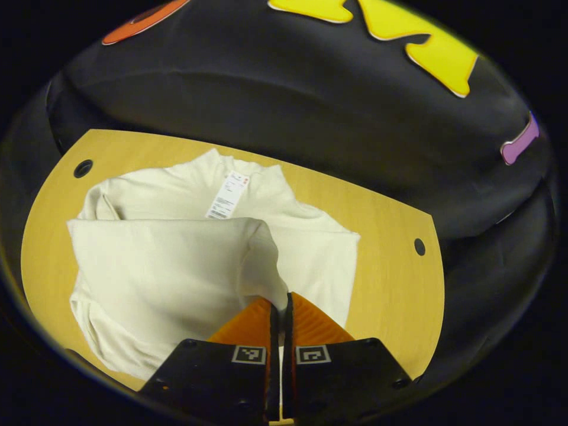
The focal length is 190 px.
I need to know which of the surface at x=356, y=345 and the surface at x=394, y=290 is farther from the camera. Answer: The surface at x=394, y=290.
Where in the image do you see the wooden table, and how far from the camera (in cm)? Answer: x=387, y=284, 31.9 cm
